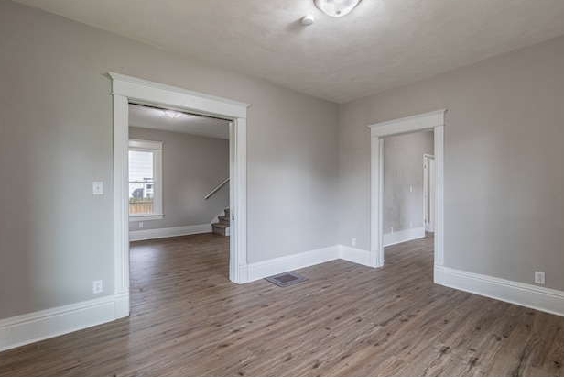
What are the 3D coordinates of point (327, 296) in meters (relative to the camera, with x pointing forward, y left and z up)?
(3.20, -0.53, -1.27)

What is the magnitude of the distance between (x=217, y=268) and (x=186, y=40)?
3133 mm

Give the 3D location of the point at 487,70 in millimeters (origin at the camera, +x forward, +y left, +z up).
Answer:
(3153, -2371, 1362)

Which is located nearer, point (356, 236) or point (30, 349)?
point (30, 349)

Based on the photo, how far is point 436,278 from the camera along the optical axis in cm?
359

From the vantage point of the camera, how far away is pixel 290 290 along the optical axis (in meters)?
3.38

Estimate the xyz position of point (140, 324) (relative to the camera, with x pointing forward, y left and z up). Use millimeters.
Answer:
(2564, 1326, -1271)

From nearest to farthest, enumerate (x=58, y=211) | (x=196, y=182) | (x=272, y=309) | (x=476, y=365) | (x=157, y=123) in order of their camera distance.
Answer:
1. (x=476, y=365)
2. (x=58, y=211)
3. (x=272, y=309)
4. (x=157, y=123)
5. (x=196, y=182)

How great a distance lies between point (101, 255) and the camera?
258 centimetres

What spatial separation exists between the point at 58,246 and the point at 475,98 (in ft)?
15.1

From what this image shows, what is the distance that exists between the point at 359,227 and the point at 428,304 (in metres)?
1.70

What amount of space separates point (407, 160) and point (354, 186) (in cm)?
262

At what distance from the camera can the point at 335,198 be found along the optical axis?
477 cm

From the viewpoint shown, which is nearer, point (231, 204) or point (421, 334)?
point (421, 334)

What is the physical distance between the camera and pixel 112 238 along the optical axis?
2.63m

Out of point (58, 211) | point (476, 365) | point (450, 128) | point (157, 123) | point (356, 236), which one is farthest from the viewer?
point (157, 123)

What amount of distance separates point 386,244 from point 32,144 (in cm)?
576

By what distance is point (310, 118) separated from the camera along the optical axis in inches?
172

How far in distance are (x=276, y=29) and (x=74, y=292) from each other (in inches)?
119

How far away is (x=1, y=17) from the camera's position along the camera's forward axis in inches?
85.1

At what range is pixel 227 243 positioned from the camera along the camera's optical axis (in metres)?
6.18

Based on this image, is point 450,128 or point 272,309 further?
point 450,128

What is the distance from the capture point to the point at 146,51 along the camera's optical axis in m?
2.84
